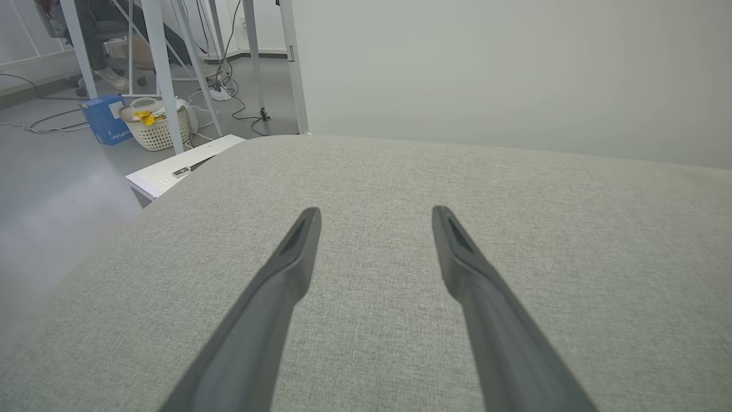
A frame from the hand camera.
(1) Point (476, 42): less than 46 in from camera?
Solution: yep
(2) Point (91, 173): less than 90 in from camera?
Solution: yep
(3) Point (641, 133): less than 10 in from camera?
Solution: nope
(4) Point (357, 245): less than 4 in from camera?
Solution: nope
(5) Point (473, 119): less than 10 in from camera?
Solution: nope
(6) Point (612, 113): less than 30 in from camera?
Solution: yep
